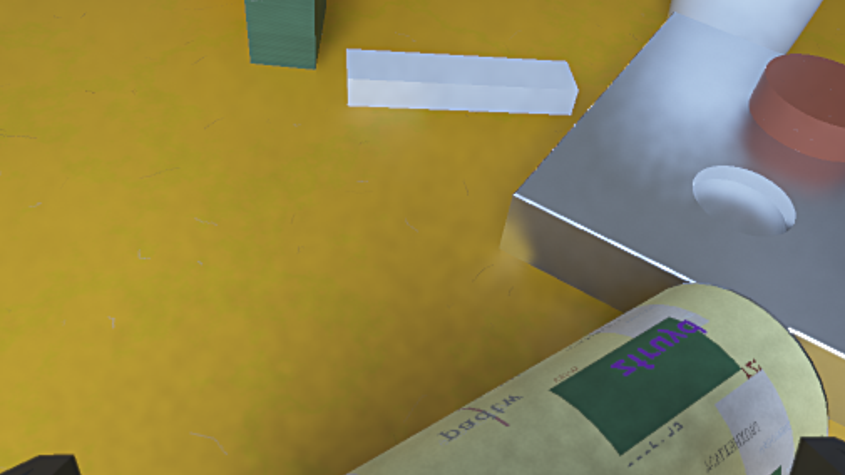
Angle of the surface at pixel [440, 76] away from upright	88°
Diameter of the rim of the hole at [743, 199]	34 mm
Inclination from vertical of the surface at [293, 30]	0°
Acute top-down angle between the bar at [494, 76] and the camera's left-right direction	5°
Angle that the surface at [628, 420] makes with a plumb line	88°
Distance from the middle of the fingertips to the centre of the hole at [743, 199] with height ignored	169 mm
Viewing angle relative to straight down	45°
